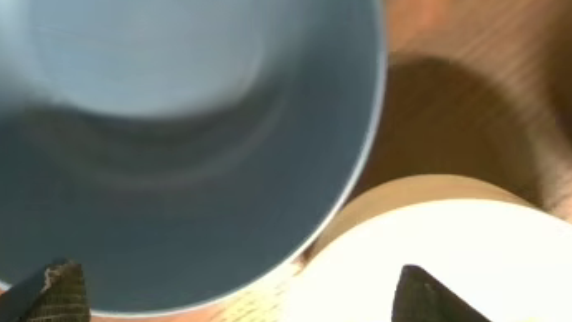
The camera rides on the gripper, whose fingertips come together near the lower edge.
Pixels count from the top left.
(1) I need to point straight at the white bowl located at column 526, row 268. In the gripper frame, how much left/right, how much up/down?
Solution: 11.1 cm right, 6.8 cm down.
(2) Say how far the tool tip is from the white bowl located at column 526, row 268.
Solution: 15.8 cm.
